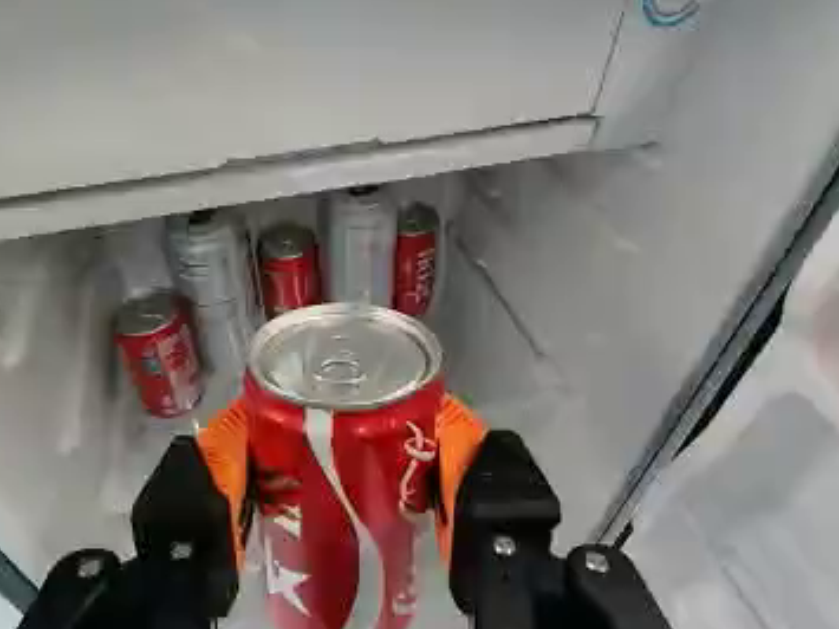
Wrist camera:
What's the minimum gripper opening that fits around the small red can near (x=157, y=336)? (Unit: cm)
5.2 centimeters
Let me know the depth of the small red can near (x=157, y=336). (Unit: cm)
42.2 centimeters
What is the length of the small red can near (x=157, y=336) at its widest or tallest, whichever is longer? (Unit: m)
0.102 meters
